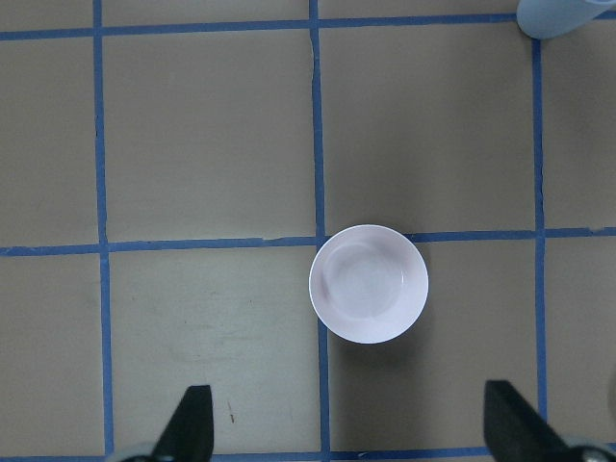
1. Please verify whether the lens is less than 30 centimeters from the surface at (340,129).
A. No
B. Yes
A.
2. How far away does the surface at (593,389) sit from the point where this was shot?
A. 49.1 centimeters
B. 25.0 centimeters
A.
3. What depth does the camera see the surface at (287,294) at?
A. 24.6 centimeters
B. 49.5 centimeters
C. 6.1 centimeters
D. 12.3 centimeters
B.
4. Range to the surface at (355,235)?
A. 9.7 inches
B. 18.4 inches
B.
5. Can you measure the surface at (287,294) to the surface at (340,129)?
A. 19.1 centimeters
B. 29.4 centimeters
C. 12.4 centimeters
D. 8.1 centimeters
A.
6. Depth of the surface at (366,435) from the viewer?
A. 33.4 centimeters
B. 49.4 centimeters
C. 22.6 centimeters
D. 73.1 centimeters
B.
